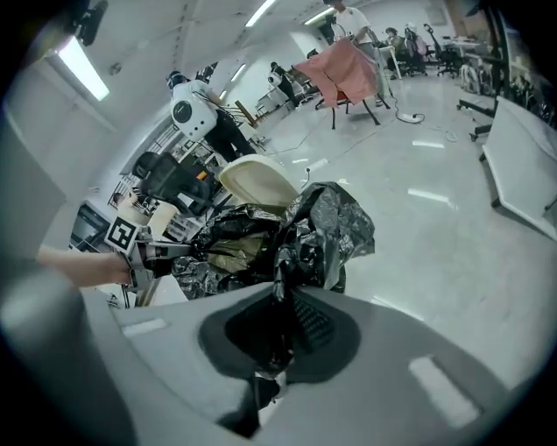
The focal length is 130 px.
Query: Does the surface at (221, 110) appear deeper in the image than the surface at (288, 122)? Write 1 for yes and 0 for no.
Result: 0
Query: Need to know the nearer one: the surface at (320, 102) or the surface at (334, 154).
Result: surface at (334, 154)
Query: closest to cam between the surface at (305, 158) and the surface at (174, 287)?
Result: surface at (305, 158)
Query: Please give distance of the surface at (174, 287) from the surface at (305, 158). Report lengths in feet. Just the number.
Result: 8.3
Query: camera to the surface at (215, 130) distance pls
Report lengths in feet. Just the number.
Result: 3.3
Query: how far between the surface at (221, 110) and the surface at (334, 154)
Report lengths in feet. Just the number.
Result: 3.7
